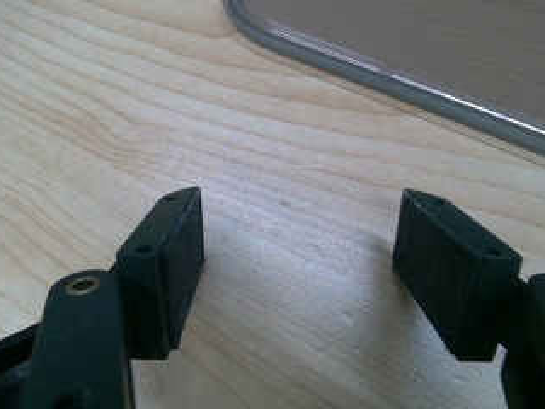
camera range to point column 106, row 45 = 6.0 inches.
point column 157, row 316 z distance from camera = 2.6 inches.
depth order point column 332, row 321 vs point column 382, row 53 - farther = Point column 382, row 53.
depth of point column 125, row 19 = 6.3 inches.
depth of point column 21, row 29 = 6.2 inches.
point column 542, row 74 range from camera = 5.7 inches.
